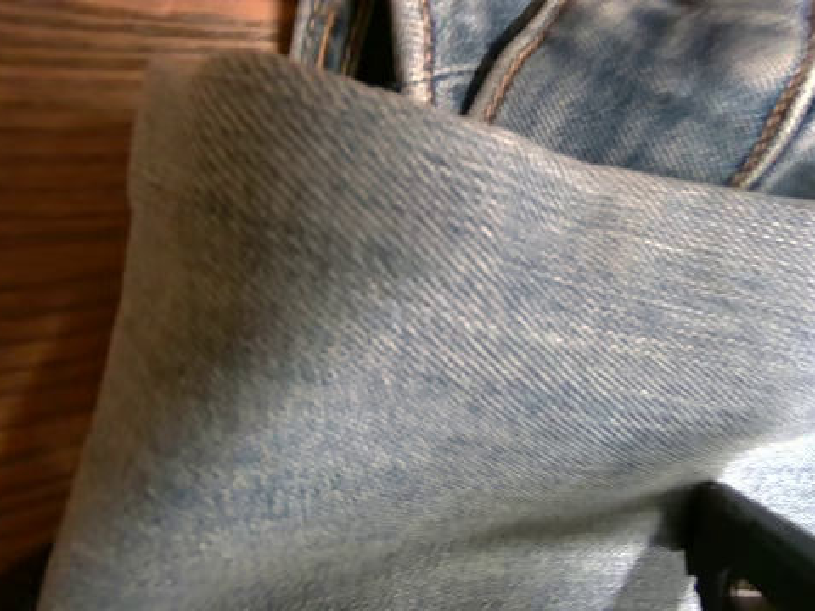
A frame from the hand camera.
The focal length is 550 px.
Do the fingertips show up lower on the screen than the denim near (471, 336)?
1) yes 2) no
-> 1) yes
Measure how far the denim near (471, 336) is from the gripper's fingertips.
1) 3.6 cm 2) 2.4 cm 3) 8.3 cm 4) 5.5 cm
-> 1) 3.6 cm
